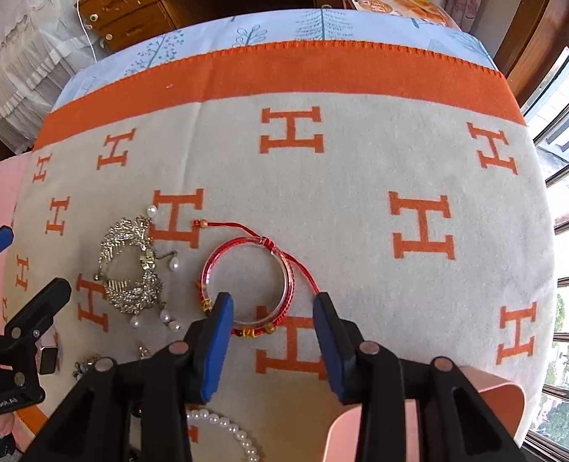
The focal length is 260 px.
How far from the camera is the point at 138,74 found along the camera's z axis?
22.8 centimetres

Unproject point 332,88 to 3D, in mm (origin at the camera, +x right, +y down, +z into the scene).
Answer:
(41, -116, 184)

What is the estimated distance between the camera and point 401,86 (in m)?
0.177

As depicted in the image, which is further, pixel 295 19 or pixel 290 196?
pixel 295 19

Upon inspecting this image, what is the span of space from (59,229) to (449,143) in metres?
0.375

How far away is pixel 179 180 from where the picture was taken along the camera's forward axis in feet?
0.596

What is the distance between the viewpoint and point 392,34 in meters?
0.195

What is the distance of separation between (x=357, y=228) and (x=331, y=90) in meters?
0.116

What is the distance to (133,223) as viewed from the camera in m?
0.178

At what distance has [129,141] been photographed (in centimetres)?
20.2

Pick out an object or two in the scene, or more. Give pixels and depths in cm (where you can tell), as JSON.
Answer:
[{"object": "pink tray", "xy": [413, 443]}, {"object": "red cord", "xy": [249, 283]}, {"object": "pearl bracelet", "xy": [230, 451]}, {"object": "H-patterned blanket", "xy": [356, 179], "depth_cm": 16.3}]

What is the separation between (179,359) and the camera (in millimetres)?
68

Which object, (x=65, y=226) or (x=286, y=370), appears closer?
(x=286, y=370)

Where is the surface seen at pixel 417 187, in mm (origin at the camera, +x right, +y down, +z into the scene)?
(91, -30, 156)

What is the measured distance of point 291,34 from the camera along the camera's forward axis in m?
0.211

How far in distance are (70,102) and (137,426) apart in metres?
0.431

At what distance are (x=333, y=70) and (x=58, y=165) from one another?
329 mm

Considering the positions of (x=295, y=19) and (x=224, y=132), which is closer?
(x=224, y=132)
